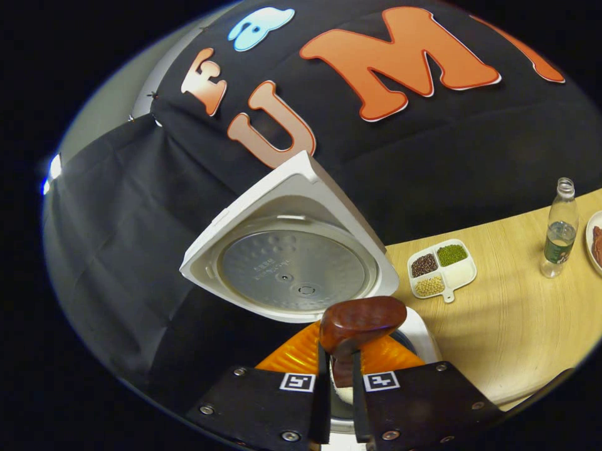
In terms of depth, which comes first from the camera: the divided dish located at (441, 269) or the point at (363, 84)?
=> The point at (363, 84).
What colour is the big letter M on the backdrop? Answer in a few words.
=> Orange
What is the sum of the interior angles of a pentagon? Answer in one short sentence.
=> The interior angles of a pentagon add up to 540 degrees.
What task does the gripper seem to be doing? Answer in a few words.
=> Placing or removing food at an open cooker
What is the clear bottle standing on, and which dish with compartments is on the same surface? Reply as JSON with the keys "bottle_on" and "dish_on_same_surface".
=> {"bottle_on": "wooden table", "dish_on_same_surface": "white divided dish with beans or grains"}
